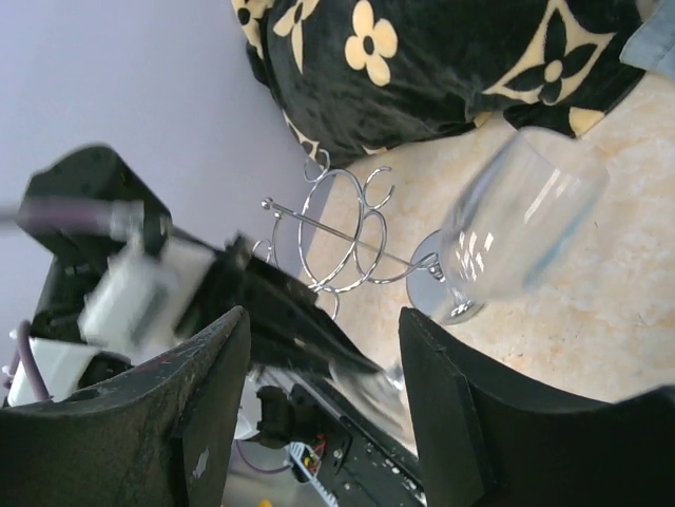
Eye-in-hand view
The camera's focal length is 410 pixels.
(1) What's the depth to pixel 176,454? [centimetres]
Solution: around 7.6 centimetres
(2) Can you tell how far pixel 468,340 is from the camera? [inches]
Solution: around 21.9 inches
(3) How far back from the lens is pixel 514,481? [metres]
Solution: around 0.063 metres
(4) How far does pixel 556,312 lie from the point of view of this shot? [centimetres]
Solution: around 47.9 centimetres
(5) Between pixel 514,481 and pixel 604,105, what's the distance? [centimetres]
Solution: around 56.9 centimetres
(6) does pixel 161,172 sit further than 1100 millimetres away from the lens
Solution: nope
